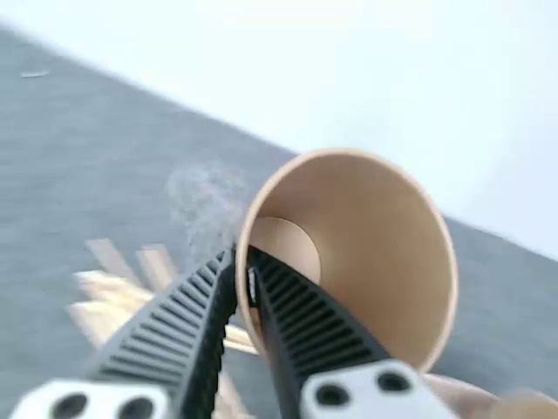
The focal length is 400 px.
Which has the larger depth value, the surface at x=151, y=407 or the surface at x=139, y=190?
surface at x=139, y=190
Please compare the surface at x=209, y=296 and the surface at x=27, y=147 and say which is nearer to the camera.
surface at x=209, y=296
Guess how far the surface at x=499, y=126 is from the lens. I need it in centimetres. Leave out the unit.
42.9
